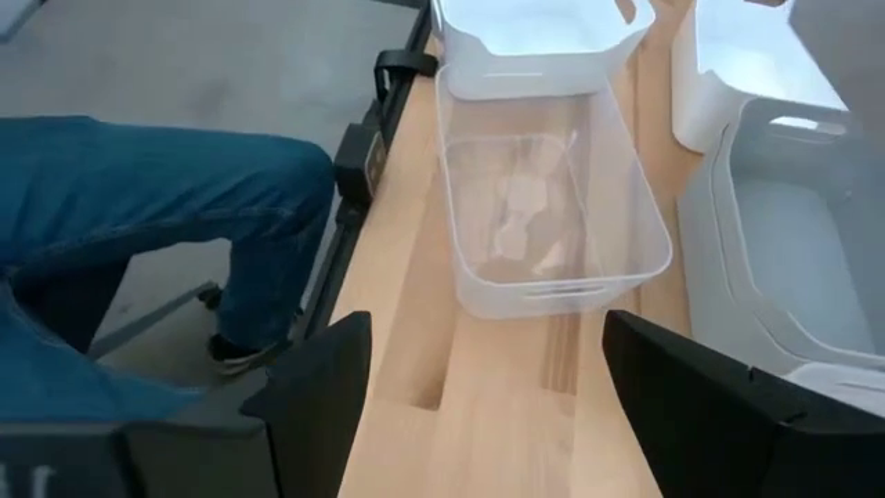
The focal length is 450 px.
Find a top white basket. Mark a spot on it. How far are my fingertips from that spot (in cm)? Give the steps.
Where the fingertips would meet: pixel (489, 327), depth ≈ 10.9 cm
Top white basket: pixel (551, 33), depth ≈ 45.5 cm
Forward = object depth − fingertip depth = 45.5 − 10.9 = 34.6 cm
Right of the fingertips ≈ 9.7 cm
Down from the fingertips ≈ -24.0 cm
Distance = √(forward² + right² + down²) = √(34.6² + 9.7² + (-24.0)²) = 43.2 cm
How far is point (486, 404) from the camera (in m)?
0.305
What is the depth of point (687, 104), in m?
0.404
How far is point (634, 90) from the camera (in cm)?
46.6
